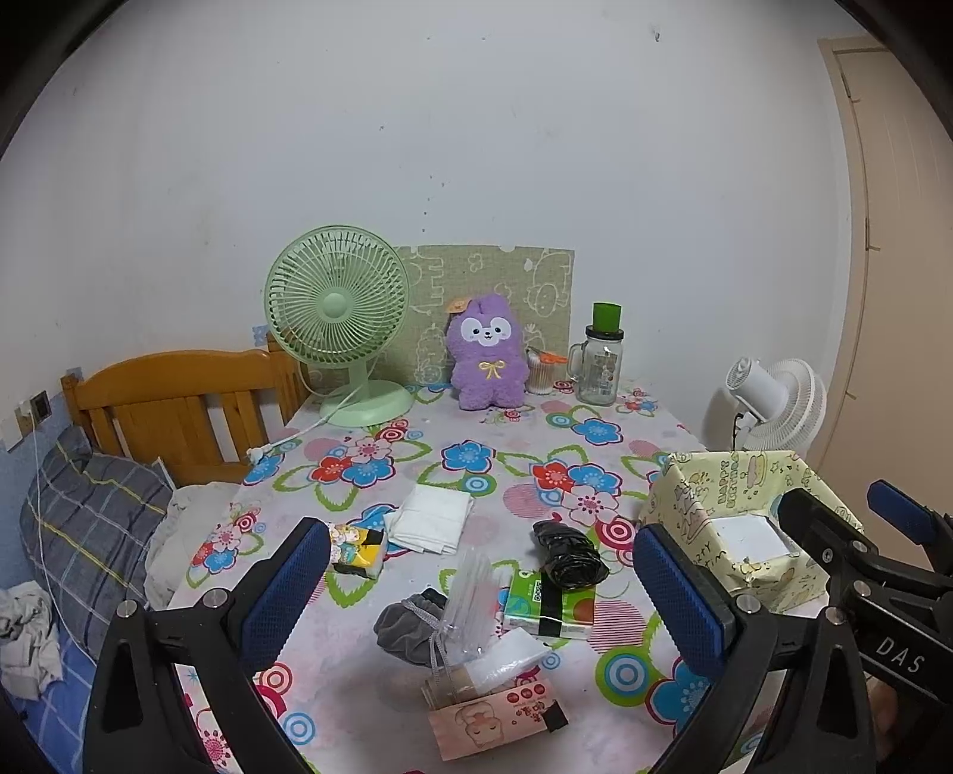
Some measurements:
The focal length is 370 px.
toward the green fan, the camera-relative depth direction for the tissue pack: farther
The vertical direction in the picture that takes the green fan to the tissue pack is down.
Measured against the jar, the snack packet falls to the left in the image.
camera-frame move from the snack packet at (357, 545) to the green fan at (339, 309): 7.6 centimeters to the left, 27.2 centimeters up and 14.1 centimeters forward
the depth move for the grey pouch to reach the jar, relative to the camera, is farther
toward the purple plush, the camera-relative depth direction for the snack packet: farther
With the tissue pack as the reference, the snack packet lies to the left in the picture.
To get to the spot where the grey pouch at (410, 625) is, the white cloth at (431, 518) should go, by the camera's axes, 0.2 centimeters to the left, 5.2 centimeters down and 12.5 centimeters back.
